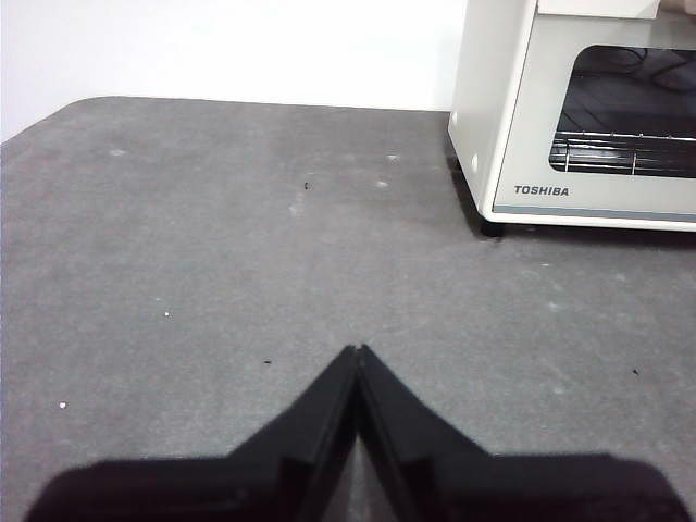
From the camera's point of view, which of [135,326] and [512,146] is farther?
[512,146]

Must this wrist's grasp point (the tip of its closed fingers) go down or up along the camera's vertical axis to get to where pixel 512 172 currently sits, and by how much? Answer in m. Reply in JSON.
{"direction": "up", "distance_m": 0.097}

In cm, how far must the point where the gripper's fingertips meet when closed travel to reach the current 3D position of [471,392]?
16.9

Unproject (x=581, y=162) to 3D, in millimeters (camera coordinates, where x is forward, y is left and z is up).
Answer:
(364, -165, 73)

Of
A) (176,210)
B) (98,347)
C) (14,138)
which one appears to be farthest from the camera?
(14,138)

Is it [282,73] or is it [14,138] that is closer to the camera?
[14,138]

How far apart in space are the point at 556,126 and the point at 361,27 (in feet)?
1.280

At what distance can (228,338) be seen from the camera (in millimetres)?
300

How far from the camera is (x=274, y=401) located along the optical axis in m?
0.261

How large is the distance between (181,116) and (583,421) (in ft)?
1.890

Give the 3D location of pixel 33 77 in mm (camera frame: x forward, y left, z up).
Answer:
(680, 444, 253)

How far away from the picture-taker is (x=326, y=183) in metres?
0.492

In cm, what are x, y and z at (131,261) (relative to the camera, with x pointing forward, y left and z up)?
(36.2, 16.4, 0.0)

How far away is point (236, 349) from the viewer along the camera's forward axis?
29.2 cm

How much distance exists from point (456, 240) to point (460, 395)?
16.7 cm

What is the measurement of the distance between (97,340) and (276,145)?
1.109ft

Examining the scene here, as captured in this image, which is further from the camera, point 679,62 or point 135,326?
point 679,62

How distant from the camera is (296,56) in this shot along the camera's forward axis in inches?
26.29

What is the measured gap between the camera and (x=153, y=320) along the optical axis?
1.016 ft

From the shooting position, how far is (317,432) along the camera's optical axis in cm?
8.6

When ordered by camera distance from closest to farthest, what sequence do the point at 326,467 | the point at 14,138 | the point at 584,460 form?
1. the point at 584,460
2. the point at 326,467
3. the point at 14,138

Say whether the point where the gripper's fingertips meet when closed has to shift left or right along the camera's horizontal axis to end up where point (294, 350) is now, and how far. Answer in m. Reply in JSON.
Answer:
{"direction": "left", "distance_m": 0.038}

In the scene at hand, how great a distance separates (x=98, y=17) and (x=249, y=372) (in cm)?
59.1

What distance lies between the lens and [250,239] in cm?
39.5

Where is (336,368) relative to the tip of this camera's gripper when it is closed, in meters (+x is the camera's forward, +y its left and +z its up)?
(-0.009, 0.006, 0.005)

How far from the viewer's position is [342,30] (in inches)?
25.66

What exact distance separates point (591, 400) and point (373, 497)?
0.210 metres
